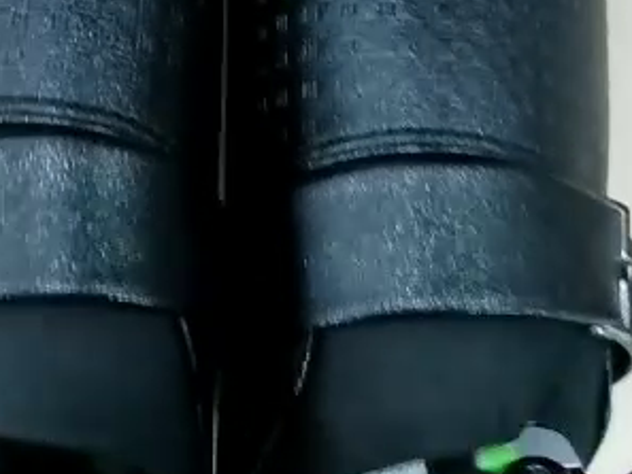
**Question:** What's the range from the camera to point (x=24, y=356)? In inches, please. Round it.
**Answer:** roughly 4 in

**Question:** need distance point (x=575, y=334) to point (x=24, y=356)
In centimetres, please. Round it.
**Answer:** roughly 8 cm

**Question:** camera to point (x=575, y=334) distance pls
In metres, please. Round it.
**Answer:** roughly 0.12 m

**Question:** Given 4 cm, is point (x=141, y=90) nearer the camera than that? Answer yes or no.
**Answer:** no

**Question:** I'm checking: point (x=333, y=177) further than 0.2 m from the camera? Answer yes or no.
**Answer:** no

